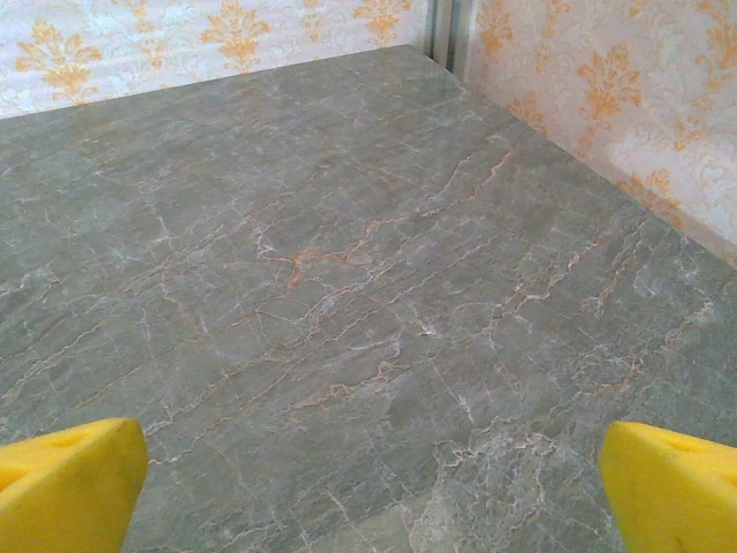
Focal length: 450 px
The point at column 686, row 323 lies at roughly 21.3 cm from the camera.
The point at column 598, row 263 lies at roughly 24.1 cm from the camera.
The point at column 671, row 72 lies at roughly 28.2 cm from the camera.
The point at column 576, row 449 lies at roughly 17.1 cm from the camera.
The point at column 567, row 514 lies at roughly 15.5 cm from the camera.
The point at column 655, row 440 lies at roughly 8.0 cm from the camera.
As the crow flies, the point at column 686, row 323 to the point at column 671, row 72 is 17.1 cm.
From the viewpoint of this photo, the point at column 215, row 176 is 30.1 cm away.
